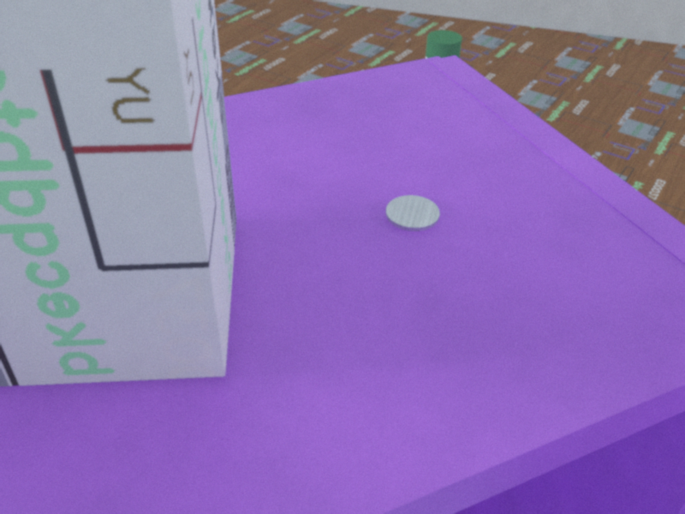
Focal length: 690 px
So which is further, pixel (413, 244) or pixel (429, 156)? I think pixel (429, 156).
So which is further, pixel (87, 376) or the coin seen at (413, 213)? I think the coin seen at (413, 213).
So which is further, pixel (472, 404) or pixel (624, 468)? I think pixel (624, 468).
So which is further, pixel (38, 384) or pixel (549, 41)? I think pixel (549, 41).
